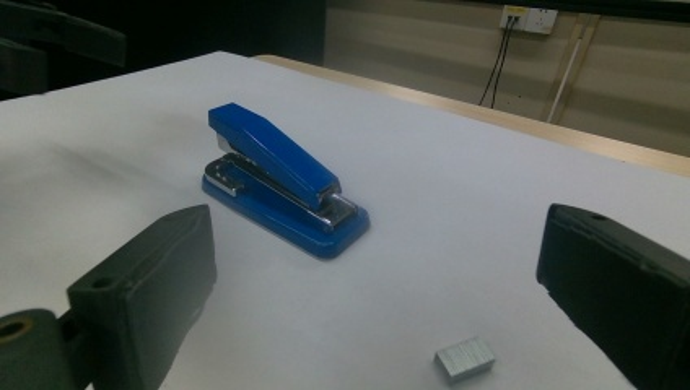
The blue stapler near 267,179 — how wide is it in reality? 6 cm
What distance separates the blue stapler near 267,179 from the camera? 25 cm
